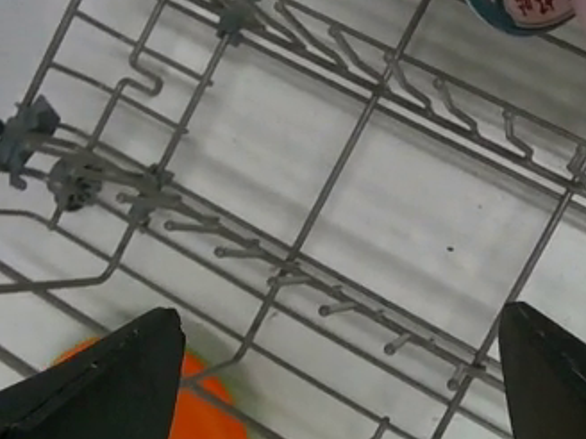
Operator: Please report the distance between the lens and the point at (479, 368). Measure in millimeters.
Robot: The depth is 368 millimeters.
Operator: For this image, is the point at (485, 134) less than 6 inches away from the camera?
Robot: No
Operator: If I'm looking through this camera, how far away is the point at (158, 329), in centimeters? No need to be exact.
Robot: Close to 13 centimeters.
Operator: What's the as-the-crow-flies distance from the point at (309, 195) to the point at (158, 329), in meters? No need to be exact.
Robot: Close to 0.27 meters.
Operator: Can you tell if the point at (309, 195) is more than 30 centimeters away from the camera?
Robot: Yes
